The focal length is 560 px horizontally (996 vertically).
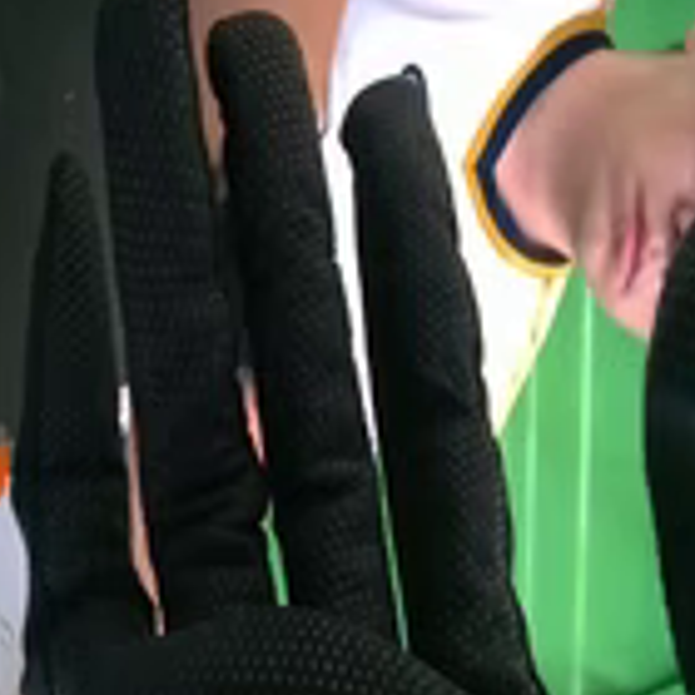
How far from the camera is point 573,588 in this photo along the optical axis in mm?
1330

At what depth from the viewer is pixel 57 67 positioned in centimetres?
24.7

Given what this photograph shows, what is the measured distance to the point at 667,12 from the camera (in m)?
1.207

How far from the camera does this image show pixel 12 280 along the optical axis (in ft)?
0.714

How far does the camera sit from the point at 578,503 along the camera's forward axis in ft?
4.342

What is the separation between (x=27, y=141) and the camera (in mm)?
226

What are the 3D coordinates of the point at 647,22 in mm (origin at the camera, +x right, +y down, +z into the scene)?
(610, -374, 1211)

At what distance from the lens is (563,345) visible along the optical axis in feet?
4.328

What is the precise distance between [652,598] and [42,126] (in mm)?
1403

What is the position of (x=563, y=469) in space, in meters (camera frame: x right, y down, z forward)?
(0.487, 0.157, 1.325)

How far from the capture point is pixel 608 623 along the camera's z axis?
1.327 m

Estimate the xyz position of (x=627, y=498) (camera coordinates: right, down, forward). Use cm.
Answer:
(62.4, 19.2, 131.5)

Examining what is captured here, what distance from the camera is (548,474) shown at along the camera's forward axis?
132.7 centimetres
